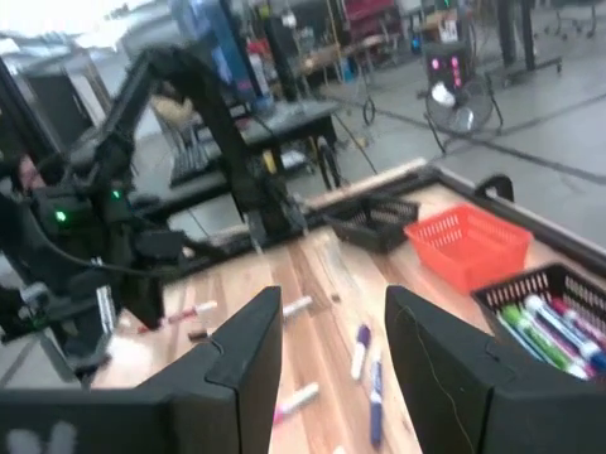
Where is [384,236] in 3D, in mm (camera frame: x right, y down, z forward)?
(136, 16, 691)

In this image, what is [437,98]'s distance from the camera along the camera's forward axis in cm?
356.0

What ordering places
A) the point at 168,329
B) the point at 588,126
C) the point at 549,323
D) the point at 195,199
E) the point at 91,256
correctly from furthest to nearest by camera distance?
the point at 588,126 → the point at 195,199 → the point at 168,329 → the point at 91,256 → the point at 549,323

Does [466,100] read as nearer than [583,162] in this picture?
No

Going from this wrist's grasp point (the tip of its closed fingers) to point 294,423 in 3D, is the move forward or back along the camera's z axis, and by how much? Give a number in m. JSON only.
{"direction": "forward", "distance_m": 0.344}

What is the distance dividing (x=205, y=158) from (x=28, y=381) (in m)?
1.945

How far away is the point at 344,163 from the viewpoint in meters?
3.791

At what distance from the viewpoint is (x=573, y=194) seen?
2.305m

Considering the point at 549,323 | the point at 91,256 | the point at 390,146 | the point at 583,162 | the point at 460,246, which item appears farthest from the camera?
the point at 390,146

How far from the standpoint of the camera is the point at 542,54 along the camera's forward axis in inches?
188.57

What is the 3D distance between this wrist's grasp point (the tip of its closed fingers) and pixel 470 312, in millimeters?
470

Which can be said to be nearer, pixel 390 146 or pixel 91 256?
pixel 91 256

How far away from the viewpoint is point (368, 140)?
168.06 inches

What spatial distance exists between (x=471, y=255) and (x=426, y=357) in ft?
1.953

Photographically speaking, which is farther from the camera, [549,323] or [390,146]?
[390,146]

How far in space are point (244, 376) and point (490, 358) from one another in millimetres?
40

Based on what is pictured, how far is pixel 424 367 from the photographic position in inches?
3.21

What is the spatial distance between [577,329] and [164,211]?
1057 mm

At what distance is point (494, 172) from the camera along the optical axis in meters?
2.861

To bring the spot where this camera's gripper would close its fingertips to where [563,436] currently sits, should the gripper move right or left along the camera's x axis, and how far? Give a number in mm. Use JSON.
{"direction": "right", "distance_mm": 21}

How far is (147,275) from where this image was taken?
571mm

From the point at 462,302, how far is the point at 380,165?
310.1 centimetres

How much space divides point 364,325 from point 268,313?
487 millimetres

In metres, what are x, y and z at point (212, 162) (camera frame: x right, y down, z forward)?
(-0.302, -0.217, 1.361)

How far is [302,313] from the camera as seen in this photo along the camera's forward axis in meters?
0.632

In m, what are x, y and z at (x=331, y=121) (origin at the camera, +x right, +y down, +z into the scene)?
(0.092, -0.346, 1.351)

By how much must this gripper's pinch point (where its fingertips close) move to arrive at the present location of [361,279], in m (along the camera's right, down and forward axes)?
(0.086, 0.065, 0.554)
